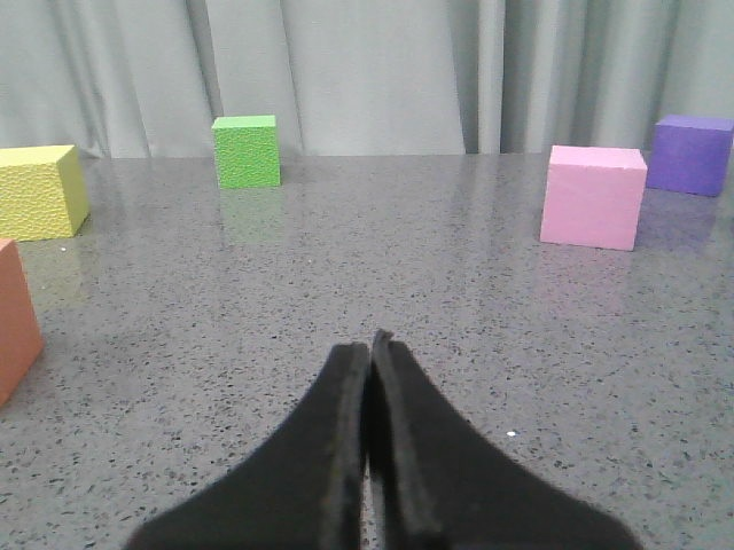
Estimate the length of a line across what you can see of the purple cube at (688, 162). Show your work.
Actual span ≈ 6.9 cm
Edges: (685, 191), (695, 117)
Span in the image = √((695 − 685)² + (191 − 117)²) = 75 px
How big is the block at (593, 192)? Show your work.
Actual span ≈ 7.4 cm
Edges: (588, 245), (599, 148)
Span in the image = √((599 − 588)² + (245 − 148)²) = 98 px
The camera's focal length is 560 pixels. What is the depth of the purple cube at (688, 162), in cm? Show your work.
Depth = focal length × actual span ÷ span in the image = 560 × 6.9 ÷ 75 = 51.5 cm
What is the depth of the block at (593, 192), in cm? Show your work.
Depth = focal length × actual span ÷ span in the image = 560 × 7.4 ÷ 98 = 42.3 cm
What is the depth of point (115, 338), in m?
0.30
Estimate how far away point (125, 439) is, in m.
0.23
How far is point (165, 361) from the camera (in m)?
0.28
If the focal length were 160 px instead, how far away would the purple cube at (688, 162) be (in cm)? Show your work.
Depth = focal length × actual span ÷ span in the image = 160 × 6.9 ÷ 75 = 14.7 cm
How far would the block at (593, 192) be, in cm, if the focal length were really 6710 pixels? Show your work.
Depth = focal length × actual span ÷ span in the image = 6710 × 7.4 ÷ 98 = 506.7 cm
